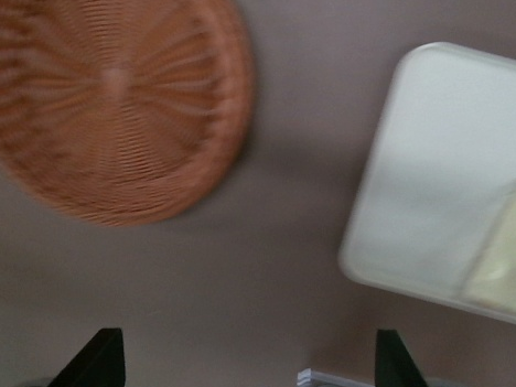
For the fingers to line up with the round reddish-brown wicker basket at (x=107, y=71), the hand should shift 0.174 m left.
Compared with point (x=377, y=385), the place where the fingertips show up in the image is higher.
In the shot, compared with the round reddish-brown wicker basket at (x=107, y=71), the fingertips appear lower.
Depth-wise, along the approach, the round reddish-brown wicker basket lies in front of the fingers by 0.314 m.
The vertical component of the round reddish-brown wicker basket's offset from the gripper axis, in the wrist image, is 0.136 m up.
